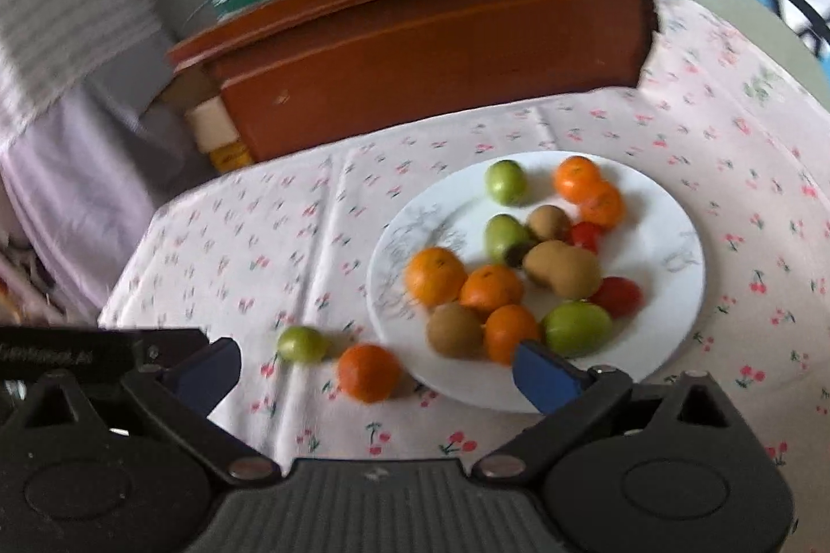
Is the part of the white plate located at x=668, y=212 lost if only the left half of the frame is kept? Yes.
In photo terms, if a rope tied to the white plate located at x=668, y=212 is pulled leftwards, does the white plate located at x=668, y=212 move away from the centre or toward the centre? Toward the centre.
